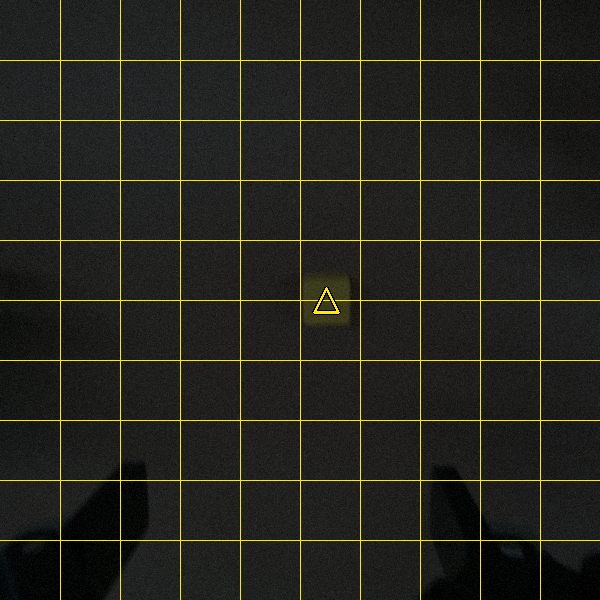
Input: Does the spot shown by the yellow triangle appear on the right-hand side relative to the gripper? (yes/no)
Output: yes
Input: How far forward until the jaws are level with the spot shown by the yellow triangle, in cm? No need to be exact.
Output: 36
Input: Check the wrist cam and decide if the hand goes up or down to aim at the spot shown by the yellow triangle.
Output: up
